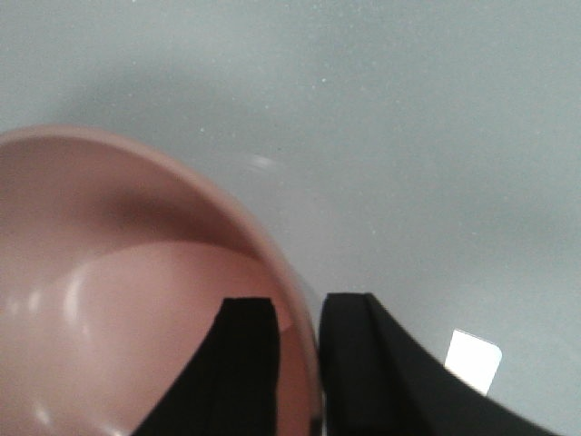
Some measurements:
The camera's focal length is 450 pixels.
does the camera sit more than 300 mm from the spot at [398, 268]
no
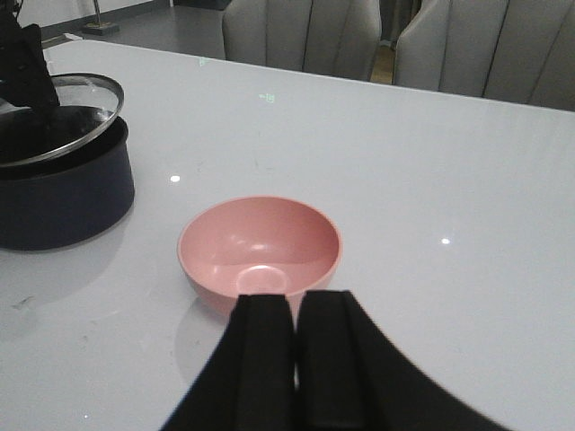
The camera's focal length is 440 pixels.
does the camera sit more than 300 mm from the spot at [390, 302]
yes
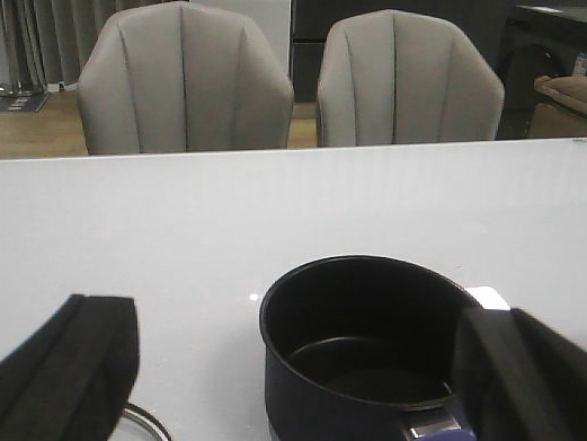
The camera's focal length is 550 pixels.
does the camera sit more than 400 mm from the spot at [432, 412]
no
